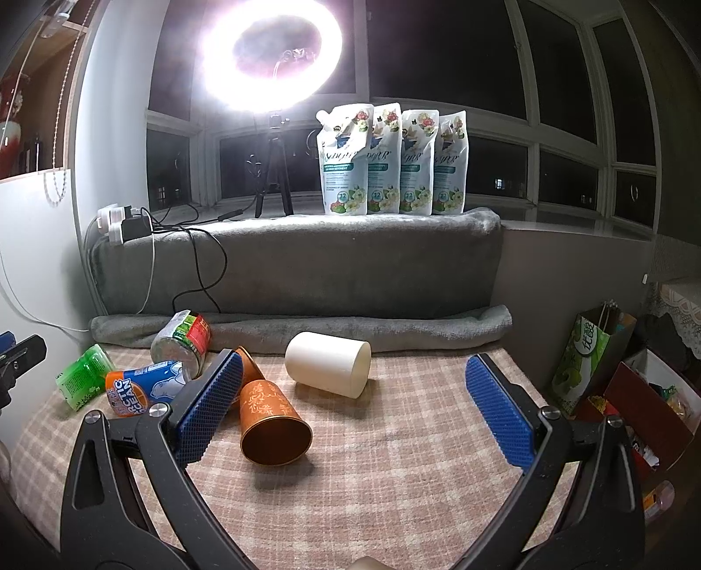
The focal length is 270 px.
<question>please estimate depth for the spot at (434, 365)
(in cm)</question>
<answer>37.7 cm</answer>
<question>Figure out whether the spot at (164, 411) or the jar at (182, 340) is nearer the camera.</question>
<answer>the spot at (164, 411)</answer>
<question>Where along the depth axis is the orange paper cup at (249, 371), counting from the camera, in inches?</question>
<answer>11.3 in</answer>
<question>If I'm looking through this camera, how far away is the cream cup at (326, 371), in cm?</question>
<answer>30.3 cm</answer>
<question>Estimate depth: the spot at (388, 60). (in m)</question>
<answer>0.918 m</answer>
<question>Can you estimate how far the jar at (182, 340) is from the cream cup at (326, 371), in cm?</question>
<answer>20.5 cm</answer>
